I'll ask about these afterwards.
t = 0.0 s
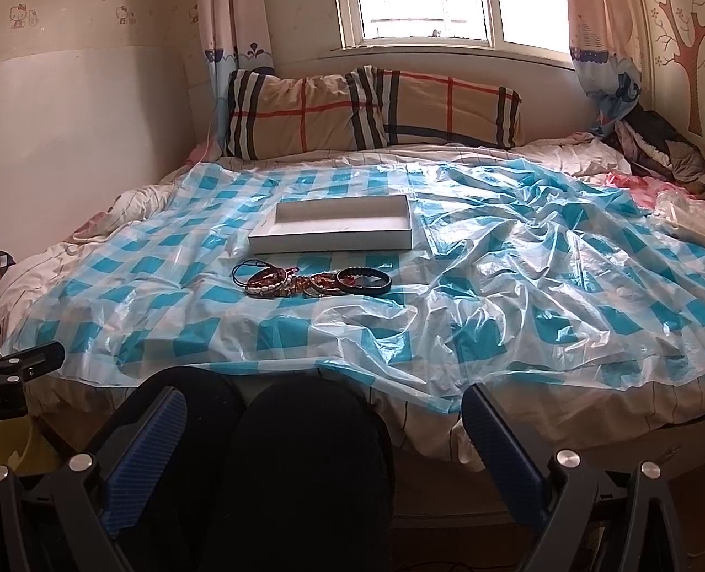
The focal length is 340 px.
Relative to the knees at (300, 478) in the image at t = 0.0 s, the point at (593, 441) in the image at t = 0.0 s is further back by 4.3 centimetres.
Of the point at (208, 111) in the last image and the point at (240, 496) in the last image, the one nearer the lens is the point at (240, 496) in the last image.
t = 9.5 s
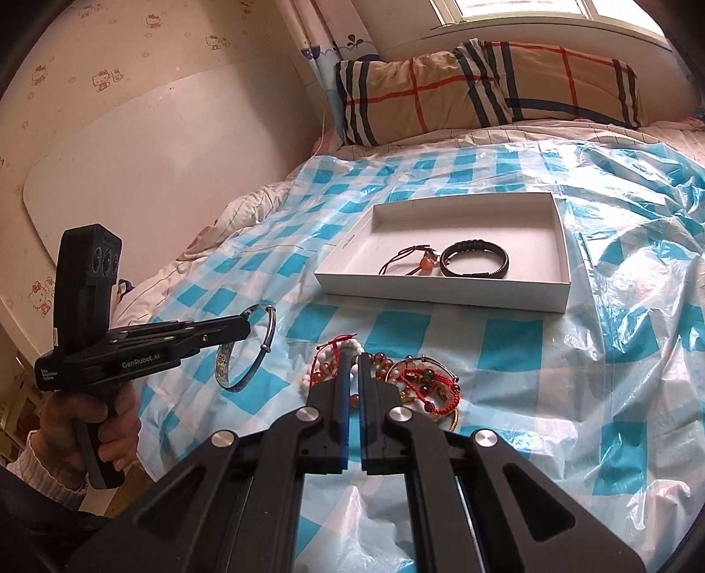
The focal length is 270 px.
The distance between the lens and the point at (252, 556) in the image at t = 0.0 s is 16.6 centimetres.
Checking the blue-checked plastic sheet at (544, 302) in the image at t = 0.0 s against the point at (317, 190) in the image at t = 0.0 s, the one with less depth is the blue-checked plastic sheet at (544, 302) in the image at t = 0.0 s.
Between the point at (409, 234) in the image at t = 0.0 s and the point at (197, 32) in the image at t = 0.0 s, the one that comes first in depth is the point at (409, 234) in the image at t = 0.0 s.
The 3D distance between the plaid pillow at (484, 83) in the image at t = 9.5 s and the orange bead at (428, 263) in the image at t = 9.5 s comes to 80.9 centimetres.
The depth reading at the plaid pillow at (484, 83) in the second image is 61.0 centimetres.
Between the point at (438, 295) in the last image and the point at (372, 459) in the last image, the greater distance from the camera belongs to the point at (438, 295) in the last image.
